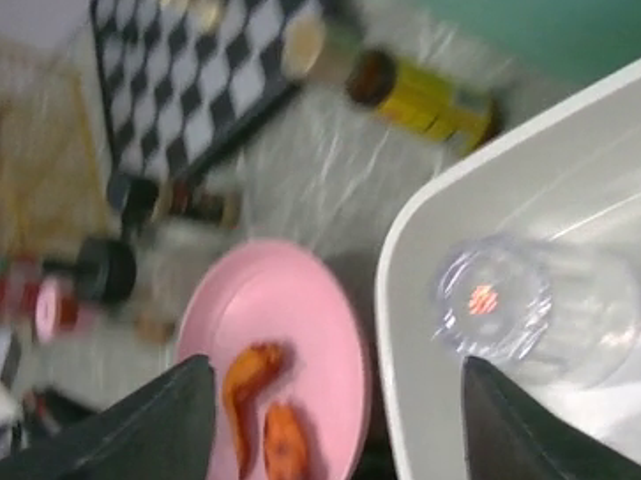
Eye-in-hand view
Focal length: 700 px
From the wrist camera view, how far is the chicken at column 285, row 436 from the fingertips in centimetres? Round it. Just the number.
32
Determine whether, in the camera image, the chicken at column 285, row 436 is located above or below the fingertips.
below
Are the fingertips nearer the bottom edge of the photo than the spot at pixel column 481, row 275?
yes
